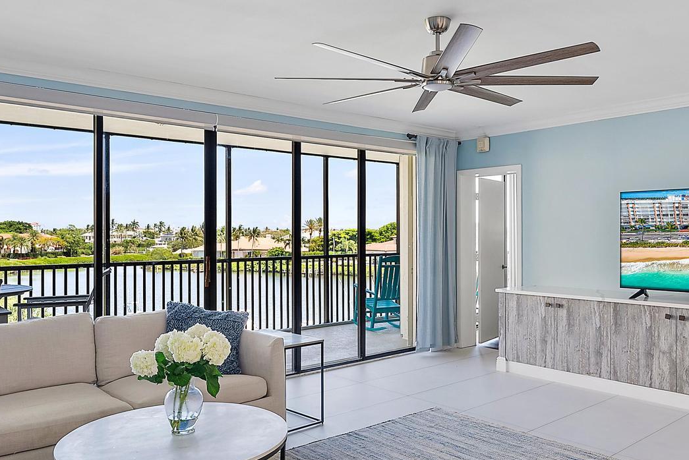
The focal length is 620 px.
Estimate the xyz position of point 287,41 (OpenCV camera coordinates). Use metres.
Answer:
(-0.33, -1.11, 3.65)

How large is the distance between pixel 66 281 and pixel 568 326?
4.15 m

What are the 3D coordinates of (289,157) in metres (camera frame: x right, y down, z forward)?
(-0.49, -0.66, 5.67)

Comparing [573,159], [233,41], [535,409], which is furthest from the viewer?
[573,159]

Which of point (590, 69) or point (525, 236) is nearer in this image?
point (590, 69)

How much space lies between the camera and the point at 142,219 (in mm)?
4878

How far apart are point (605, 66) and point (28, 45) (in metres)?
3.68

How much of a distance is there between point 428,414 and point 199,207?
2469mm

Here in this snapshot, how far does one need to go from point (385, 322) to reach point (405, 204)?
173 cm

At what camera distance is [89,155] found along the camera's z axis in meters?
4.63

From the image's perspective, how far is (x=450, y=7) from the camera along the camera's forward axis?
3.03 meters

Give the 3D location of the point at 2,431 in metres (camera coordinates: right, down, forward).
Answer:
(-1.61, 0.95, 2.95)

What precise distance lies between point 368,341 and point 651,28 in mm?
4814

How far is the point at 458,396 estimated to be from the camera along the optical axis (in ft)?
16.2

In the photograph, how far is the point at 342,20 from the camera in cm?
326

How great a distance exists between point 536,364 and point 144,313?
11.3 ft

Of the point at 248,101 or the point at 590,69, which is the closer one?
the point at 590,69

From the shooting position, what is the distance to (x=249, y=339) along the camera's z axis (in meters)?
4.04

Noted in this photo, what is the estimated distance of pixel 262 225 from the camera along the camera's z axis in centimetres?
561

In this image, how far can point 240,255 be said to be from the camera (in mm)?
5586

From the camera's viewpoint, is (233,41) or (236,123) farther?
(236,123)

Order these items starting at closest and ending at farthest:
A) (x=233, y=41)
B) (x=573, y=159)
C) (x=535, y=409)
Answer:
(x=233, y=41), (x=535, y=409), (x=573, y=159)

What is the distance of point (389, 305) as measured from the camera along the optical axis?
735 cm
